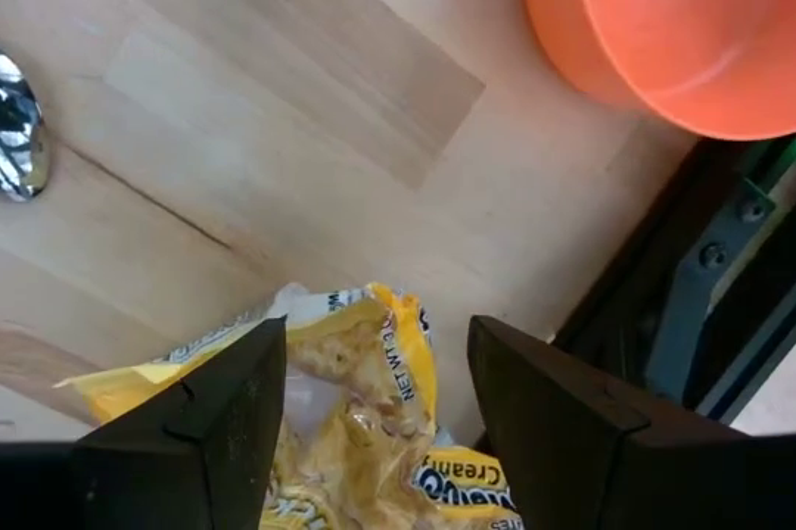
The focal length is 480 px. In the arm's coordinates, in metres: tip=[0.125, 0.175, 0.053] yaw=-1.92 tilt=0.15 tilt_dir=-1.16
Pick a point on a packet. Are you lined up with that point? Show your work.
Packet: at (363, 476)
Spot straight below the gripper: (370, 305)
Error right in the picture ≈ -0.004 m
Error up in the picture ≈ -0.044 m
Picture right, in the arm's axes = (cos(yaw), sin(yaw)) = (cos(-1.92), sin(-1.92)) = (-0.342, -0.940)
Picture up, in the arm's axes = (-sin(yaw), cos(yaw)) = (0.940, -0.342)
Move = error right × picture right + error up × picture up = -0.004 × (-0.342, -0.940) + (-0.044) × (0.940, -0.342) = (-0.040, 0.019) m
Goal = tip + move = (0.125, 0.175) + (-0.040, 0.019) = (0.085, 0.194) m
Distance to move = √((-0.040)² + 0.019²) = 0.044 m
Lined up (within 0.02 m)? 0.044 ≥ 0.02, so no
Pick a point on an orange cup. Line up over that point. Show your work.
Orange cup: at (706, 61)
Spot straight below the gripper: (370, 305)
Error right in the picture ≈ 0.128 m
Error up in the picture ≈ 0.073 m
Picture right, in the arm's axes = (cos(yaw), sin(yaw)) = (cos(-1.92), sin(-1.92)) = (-0.342, -0.940)
Picture up, in the arm's axes = (-sin(yaw), cos(yaw)) = (0.940, -0.342)
Move = error right × picture right + error up × picture up = 0.128 × (-0.342, -0.940) + 0.073 × (0.940, -0.342) = (0.025, -0.145) m
Goal = tip + move = (0.125, 0.175) + (0.025, -0.145) = (0.150, 0.030) m
Distance to move = √(0.025² + (-0.145)²) = 0.147 m
Lined up before moving (within 0.02 m)? 0.147 ≥ 0.02, so no
